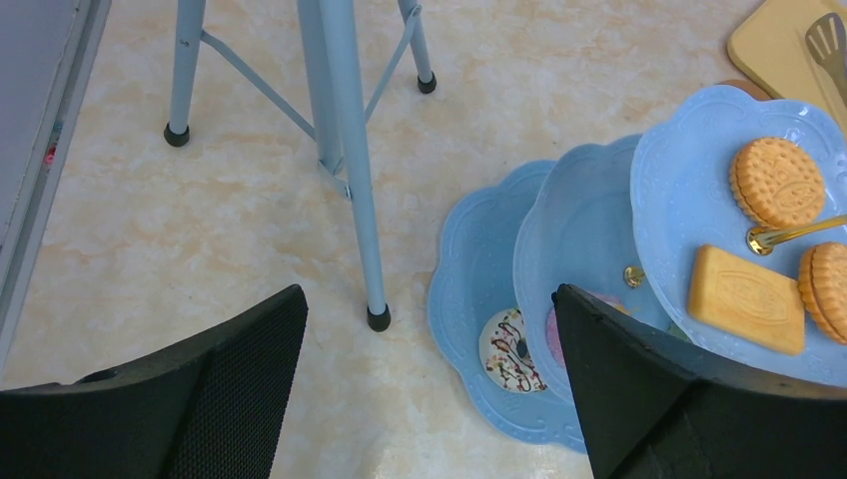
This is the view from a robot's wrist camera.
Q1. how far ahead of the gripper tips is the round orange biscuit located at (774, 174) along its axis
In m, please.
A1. 0.078 metres.

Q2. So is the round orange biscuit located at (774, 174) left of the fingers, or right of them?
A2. Right.

